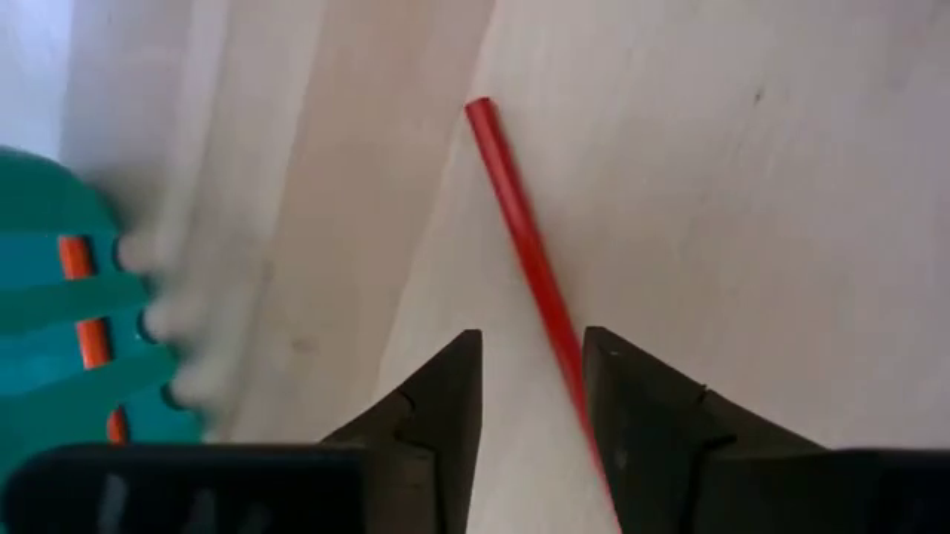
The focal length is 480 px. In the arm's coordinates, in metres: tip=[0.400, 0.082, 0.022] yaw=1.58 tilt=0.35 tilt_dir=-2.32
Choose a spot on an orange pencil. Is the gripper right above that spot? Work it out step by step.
Orange pencil: at (74, 249)
Going straight down, the gripper lands at: (540, 329)
Offset right in the picture ≈ -0.161 m
Offset up in the picture ≈ 0.021 m
Picture right, in the arm's axes = (cos(yaw), sin(yaw)) = (cos(1.58), sin(1.58)) = (-0.009, 1.000)
Picture up, in the arm's axes = (-sin(yaw), cos(yaw)) = (-1.000, -0.009)
Move = offset right × picture right + offset up × picture up = -0.161 × (-0.009, 1.000) + 0.021 × (-1.000, -0.009) = (-0.020, -0.161) m
Goal = tip + move = (0.400, 0.082) + (-0.020, -0.161) = (0.380, -0.079) m
Length of the move = √((-0.020)² + (-0.161)²) = 0.162 m
Lined up (within 0.02 m)? 0.162 ≥ 0.02, so no
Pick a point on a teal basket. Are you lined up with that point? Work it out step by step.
Teal basket: at (61, 399)
Going straight down, the gripper lands at: (540, 329)
Offset right in the picture ≈ -0.121 m
Offset up in the picture ≈ -0.017 m
Picture right, in the arm's axes = (cos(yaw), sin(yaw)) = (cos(1.58), sin(1.58)) = (-0.009, 1.000)
Picture up, in the arm's axes = (-sin(yaw), cos(yaw)) = (-1.000, -0.009)
Move = offset right × picture right + offset up × picture up = -0.121 × (-0.009, 1.000) + (-0.017) × (-1.000, -0.009) = (0.018, -0.121) m
Goal = tip + move = (0.400, 0.082) + (0.018, -0.121) = (0.418, -0.039) m
Length of the move = √(0.018² + (-0.121)²) = 0.122 m
Lined up (within 0.02 m)? 0.122 ≥ 0.02, so no
